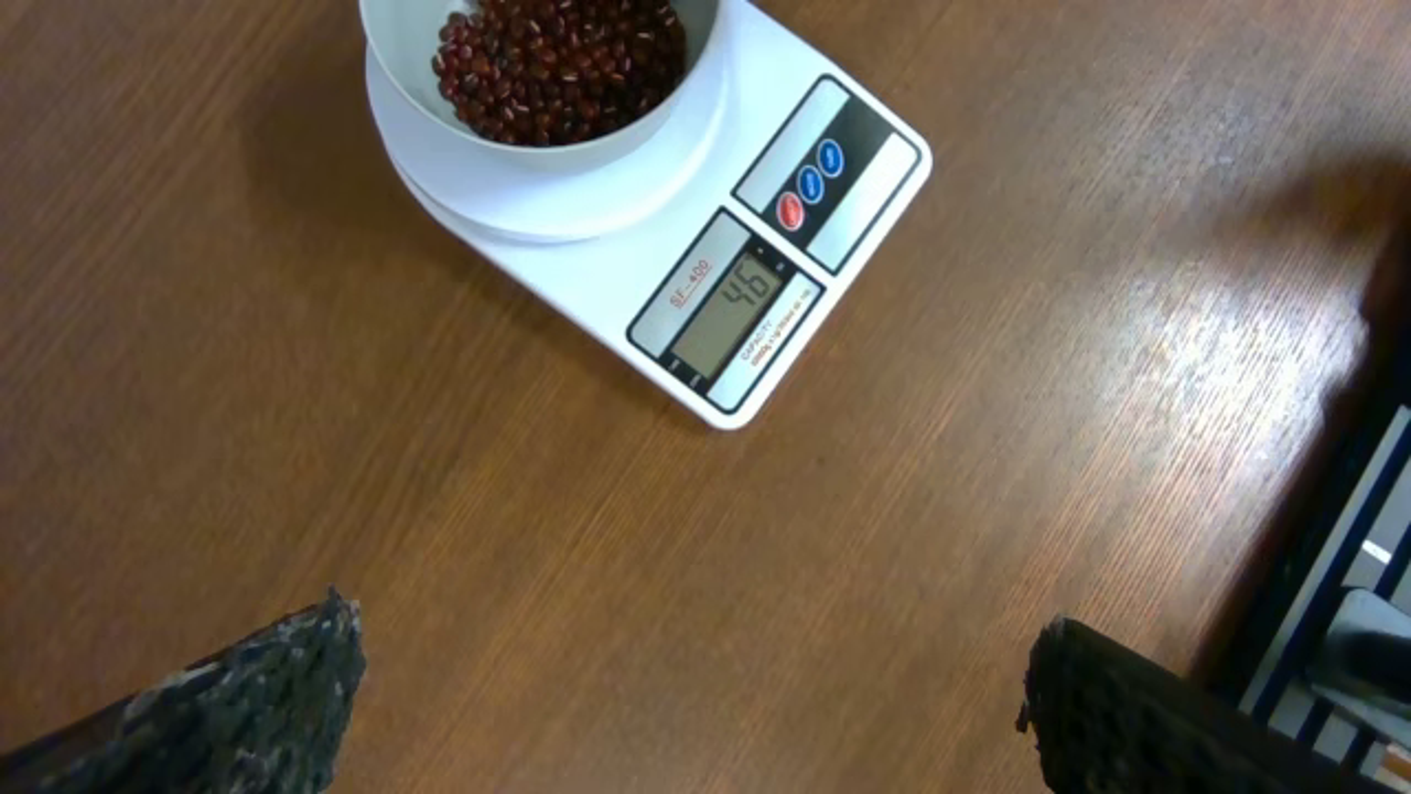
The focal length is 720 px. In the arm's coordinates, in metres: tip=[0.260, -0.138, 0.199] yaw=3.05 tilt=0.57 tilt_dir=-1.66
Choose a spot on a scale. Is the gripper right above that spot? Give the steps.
Scale: pixel (761, 243)
Spot straight below the gripper: (702, 534)
Offset right in the image ~ 0.023 m
Offset up in the image ~ 0.120 m
Image right, in the arm's axes = (cos(yaw), sin(yaw)) = (cos(3.05), sin(3.05)) = (-0.996, 0.091)
Image up, in the arm's axes = (-sin(yaw), cos(yaw)) = (-0.091, -0.996)
Move = offset right * image right + offset up * image up = 0.023 * (-0.996, 0.091) + 0.120 * (-0.091, -0.996) = (-0.034, -0.117) m
Goal = tip + move = (0.260, -0.138) + (-0.034, -0.117) = (0.226, -0.255) m
Length of the move = sqrt((-0.034)**2 + (-0.117)**2) = 0.122 m
Lined up (within 0.02 m)? 0.122 >= 0.02, so no
